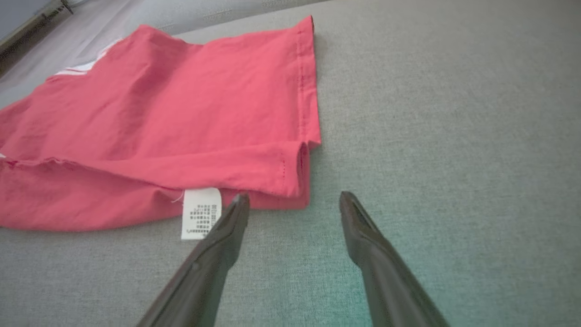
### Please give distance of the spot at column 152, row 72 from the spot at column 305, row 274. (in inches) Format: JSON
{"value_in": 10.3}

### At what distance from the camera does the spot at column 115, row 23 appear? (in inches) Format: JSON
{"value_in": 64.9}

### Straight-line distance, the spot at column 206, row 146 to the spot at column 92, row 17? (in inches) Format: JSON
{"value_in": 112.0}

